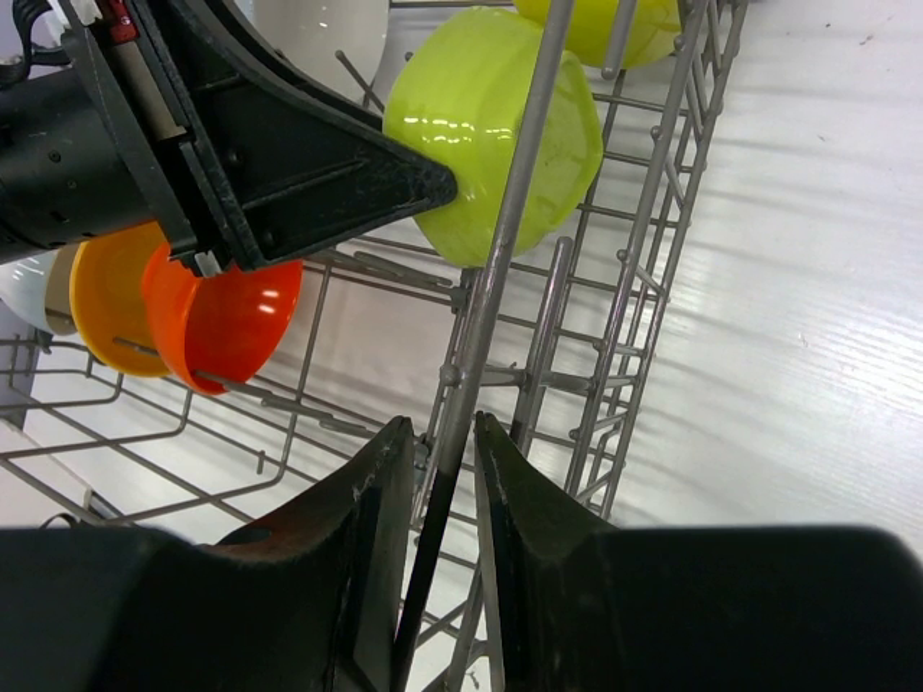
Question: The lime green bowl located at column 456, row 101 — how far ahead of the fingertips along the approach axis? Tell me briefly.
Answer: Roughly 13.0 centimeters ahead of the tips.

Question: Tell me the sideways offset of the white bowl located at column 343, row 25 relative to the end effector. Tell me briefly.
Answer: About 6.9 centimeters to the left, I think.

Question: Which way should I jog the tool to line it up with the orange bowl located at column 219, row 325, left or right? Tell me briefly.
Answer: Hmm, left.

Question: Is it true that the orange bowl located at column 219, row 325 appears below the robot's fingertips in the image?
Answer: No.

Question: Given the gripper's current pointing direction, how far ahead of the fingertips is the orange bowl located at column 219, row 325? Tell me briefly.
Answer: 15.7 centimeters ahead.

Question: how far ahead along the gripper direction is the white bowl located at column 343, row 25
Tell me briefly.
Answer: Around 30.1 centimeters to go.

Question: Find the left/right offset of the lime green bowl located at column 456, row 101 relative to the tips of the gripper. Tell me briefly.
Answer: Close to 0.3 centimeters to the right.

